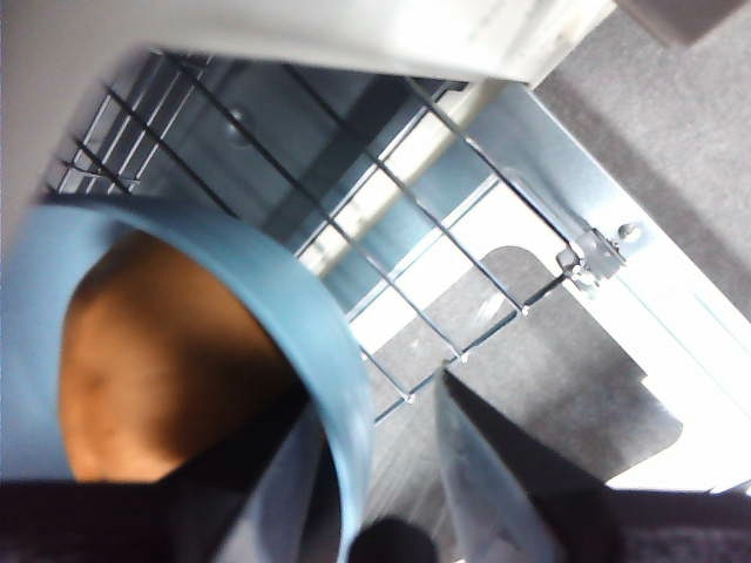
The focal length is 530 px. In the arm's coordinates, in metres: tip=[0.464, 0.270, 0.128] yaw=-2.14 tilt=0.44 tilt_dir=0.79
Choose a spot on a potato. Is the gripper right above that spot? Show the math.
Potato: pixel (154, 353)
Spot straight below the gripper: (384, 381)
Gap right in the picture ≈ -0.035 m
Gap up in the picture ≈ 0.016 m
Picture right, in the arm's axes = (cos(yaw), sin(yaw)) = (cos(-2.14), sin(-2.14)) = (-0.539, -0.842)
Picture up, in the arm's axes = (-sin(yaw), cos(yaw)) = (0.842, -0.539)
Move = gap right × picture right + gap up × picture up = -0.035 × (-0.539, -0.842) + 0.016 × (0.842, -0.539) = (0.032, 0.021) m
Target = tip + move = (0.464, 0.270) + (0.032, 0.021) = (0.496, 0.291) m
Length of the move = √(0.032² + 0.021²) = 0.038 m
Lined up (within 0.02 m)? 0.038 ≥ 0.02, so no
